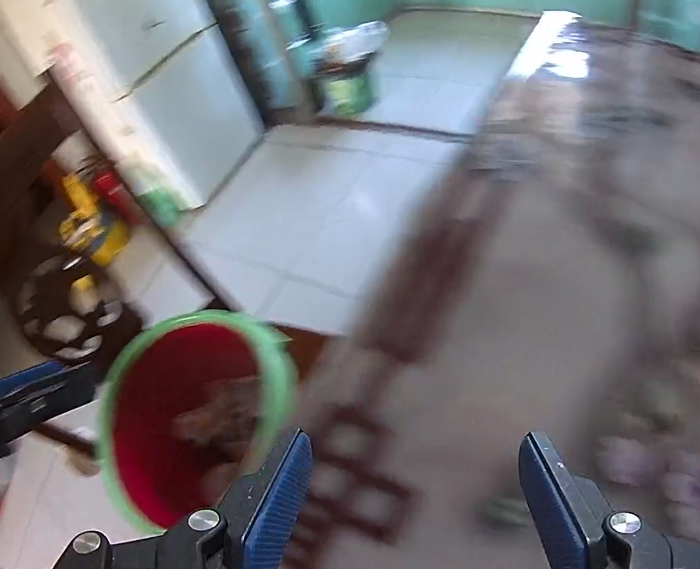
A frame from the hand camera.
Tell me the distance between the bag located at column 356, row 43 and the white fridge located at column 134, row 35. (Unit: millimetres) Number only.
844
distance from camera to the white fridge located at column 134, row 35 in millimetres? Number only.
1118
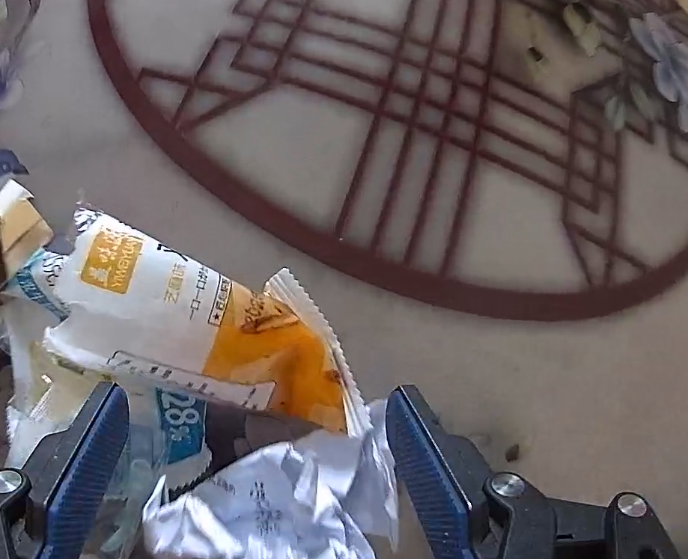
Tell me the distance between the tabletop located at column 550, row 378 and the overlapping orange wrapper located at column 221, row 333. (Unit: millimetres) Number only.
131
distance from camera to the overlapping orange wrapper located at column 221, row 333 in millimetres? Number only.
119
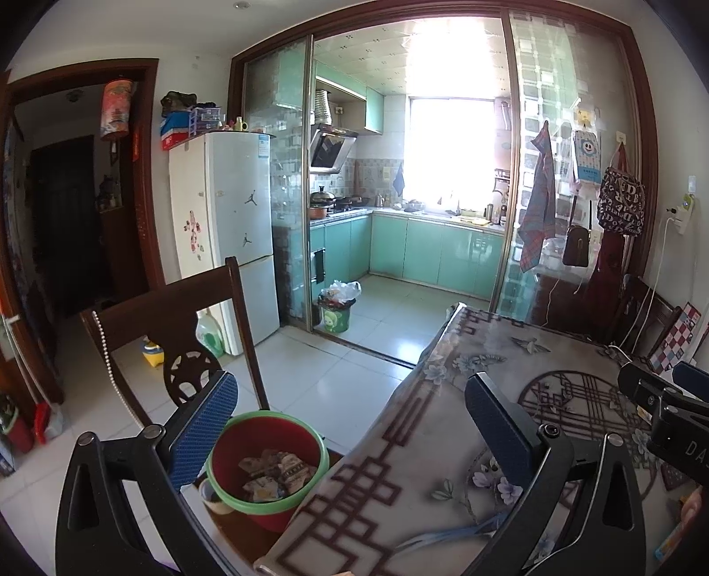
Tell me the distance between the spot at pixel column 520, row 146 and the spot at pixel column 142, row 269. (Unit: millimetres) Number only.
2609
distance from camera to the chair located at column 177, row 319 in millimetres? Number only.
530
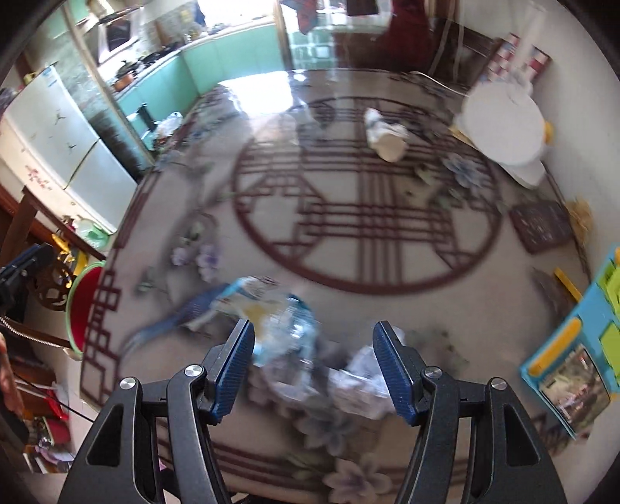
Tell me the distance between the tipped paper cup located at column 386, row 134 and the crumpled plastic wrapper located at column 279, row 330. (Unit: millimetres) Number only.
280
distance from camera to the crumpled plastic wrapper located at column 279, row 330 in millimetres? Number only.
219
